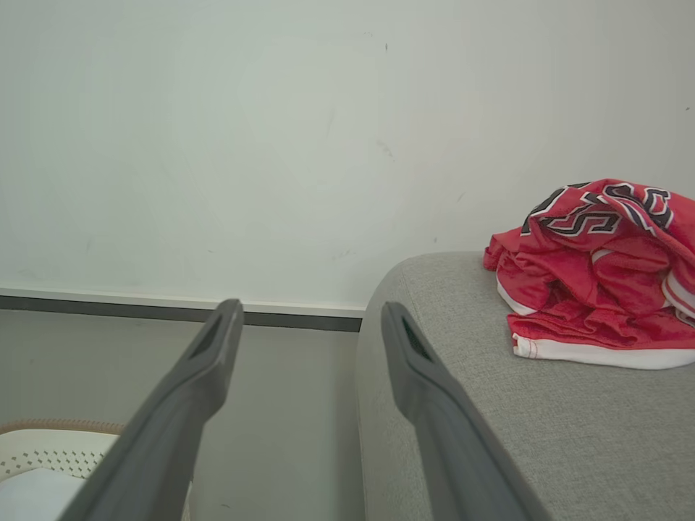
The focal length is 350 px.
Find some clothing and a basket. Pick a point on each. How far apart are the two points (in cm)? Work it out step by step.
Clothing: at (630, 266), depth ≈ 28.0 cm
Basket: at (61, 446), depth ≈ 45.7 cm
Difference in the image plane ≈ 63.7 cm
Depth difference = 45.7 - 28.0 = 17.7 cm
Distance = sqrt(difference in the image plane^2 + depth difference^2) = sqrt(63.7^2 + 17.7^2) = 66.1 cm
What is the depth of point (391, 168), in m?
0.668
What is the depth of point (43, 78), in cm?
61.3
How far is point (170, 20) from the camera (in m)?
0.564
